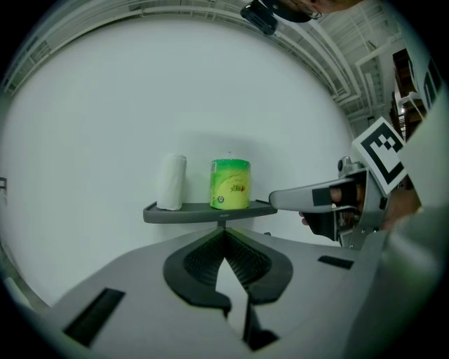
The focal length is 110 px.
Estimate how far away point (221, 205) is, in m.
0.205
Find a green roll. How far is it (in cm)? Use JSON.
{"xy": [229, 174], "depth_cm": 20.6}
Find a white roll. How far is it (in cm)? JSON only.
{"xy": [172, 174], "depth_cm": 18.7}
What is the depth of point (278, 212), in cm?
34.2
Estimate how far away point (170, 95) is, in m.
0.258
